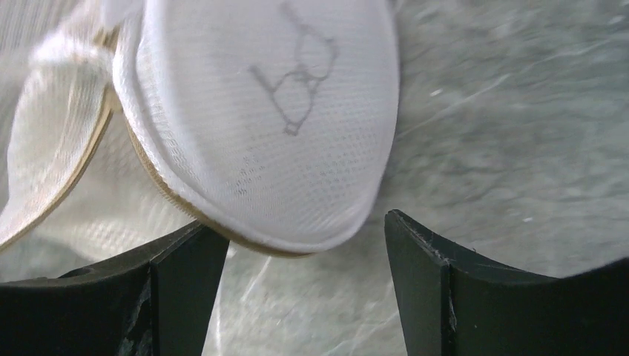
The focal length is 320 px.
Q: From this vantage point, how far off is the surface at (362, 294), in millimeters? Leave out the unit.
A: 202
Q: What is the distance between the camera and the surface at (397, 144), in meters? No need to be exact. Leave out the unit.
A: 0.21
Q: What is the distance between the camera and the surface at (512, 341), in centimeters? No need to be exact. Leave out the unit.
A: 6
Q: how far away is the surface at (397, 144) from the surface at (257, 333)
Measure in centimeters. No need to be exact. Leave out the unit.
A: 15
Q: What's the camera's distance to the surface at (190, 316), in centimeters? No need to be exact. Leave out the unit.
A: 10
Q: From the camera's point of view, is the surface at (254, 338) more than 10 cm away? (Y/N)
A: Y
